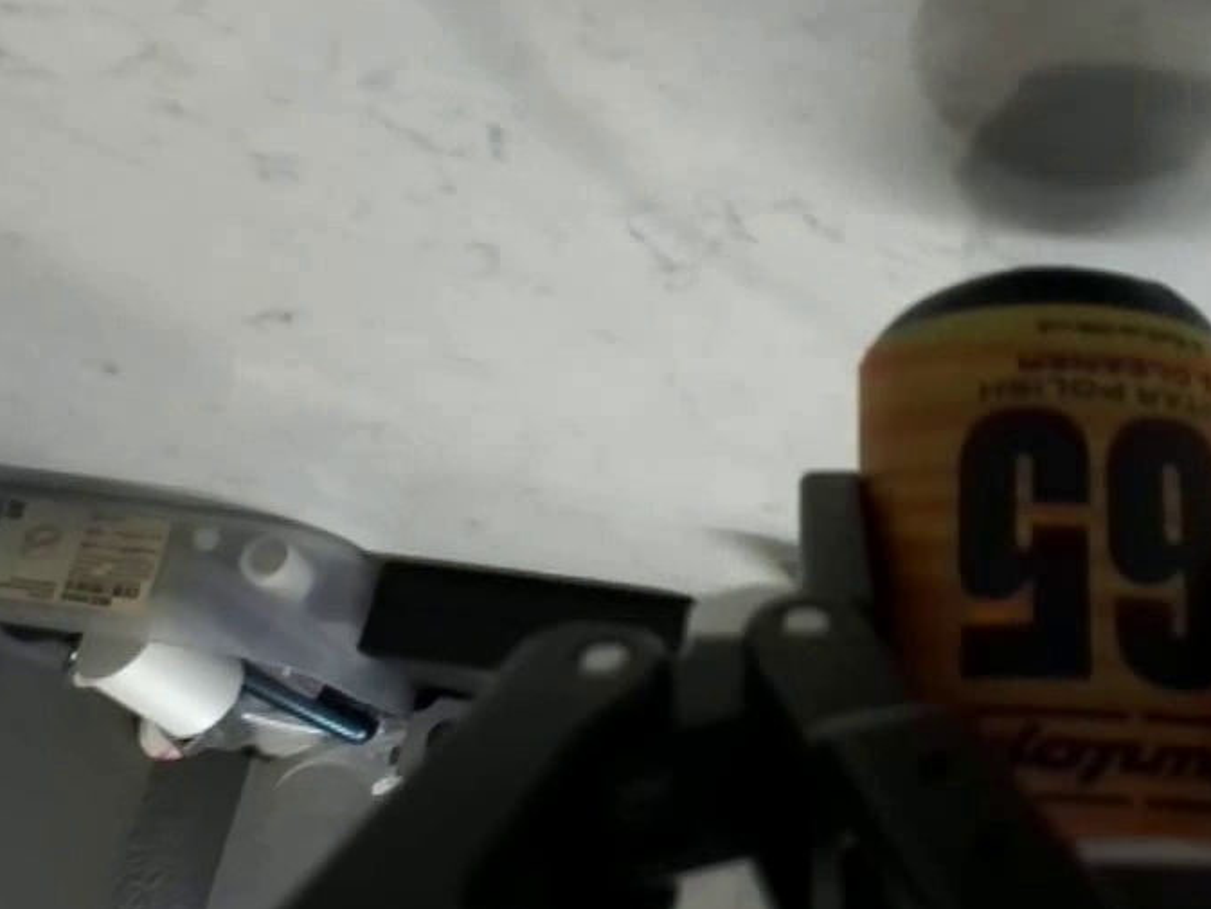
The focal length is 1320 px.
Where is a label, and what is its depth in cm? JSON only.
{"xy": [72, 557], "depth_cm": 43.0}
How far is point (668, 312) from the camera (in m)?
0.239
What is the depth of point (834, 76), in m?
0.167
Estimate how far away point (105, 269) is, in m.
0.266
